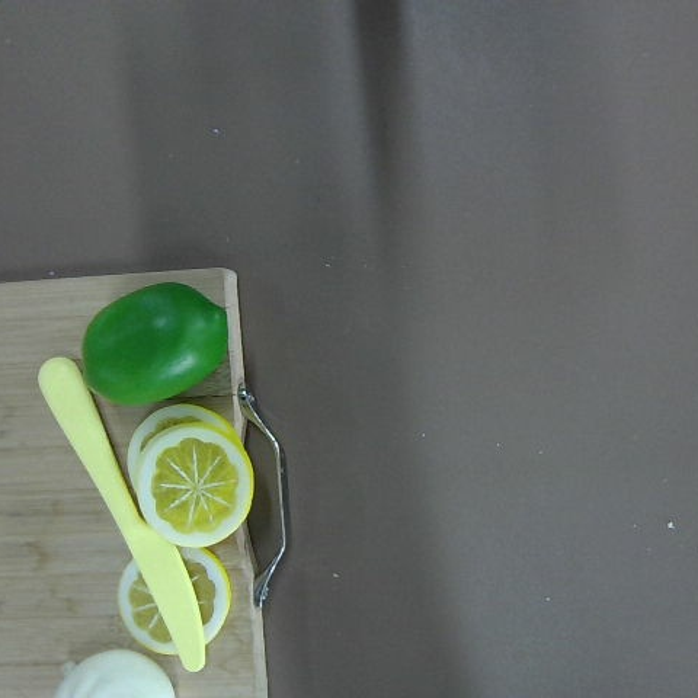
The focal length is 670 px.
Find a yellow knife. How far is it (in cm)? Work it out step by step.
Pixel: (66, 393)
Edge pixels: (51, 359), (204, 654)
Span in the image = √((204 − 51)² + (654 − 359)²) = 332 px
Actual span ≈ 16.7 cm
Depth = focal length × actual span / span in the image = 670 × 16.7 / 332 = 33.7 cm
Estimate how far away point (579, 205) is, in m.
0.343
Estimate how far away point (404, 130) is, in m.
0.346
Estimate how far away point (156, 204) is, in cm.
35.5
